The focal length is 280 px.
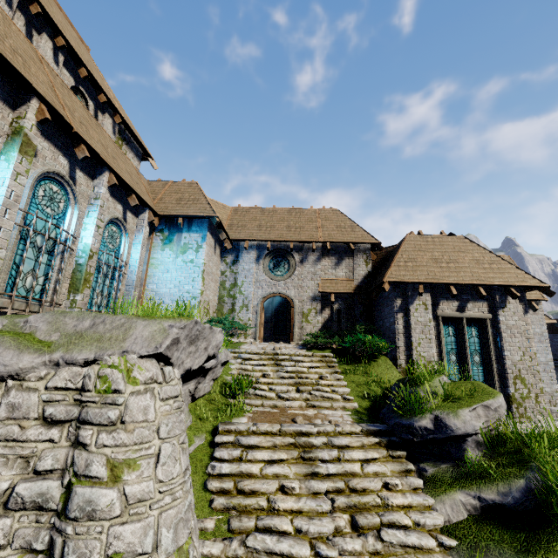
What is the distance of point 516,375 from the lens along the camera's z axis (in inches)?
460

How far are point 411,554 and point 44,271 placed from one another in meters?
11.3

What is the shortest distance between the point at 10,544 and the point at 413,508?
22.4ft

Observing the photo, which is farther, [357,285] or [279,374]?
[357,285]

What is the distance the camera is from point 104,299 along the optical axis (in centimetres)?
1104

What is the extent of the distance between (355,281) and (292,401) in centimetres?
879

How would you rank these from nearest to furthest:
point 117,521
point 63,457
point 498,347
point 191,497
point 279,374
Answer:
1. point 117,521
2. point 63,457
3. point 191,497
4. point 279,374
5. point 498,347

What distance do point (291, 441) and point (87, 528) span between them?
4.60 metres

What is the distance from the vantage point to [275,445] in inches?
273

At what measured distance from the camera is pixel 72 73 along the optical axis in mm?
12758

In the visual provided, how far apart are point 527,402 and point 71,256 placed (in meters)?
18.1

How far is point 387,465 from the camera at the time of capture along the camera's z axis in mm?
6730

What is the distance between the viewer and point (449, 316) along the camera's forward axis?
40.8ft

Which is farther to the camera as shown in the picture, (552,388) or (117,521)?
(552,388)

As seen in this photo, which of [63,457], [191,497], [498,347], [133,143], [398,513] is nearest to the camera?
[63,457]

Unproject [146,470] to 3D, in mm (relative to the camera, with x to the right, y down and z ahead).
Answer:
(-1797, 2587, 3771)

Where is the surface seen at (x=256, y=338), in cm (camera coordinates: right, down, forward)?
(-123, 329, 1538)

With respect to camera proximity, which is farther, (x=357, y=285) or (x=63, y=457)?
(x=357, y=285)

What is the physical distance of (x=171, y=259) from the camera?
45.1 ft

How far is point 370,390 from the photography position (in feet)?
34.2

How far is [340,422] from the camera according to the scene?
8.28 metres

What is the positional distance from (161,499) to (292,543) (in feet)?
9.20

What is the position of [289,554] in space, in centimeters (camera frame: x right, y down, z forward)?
(17, 476, 483)
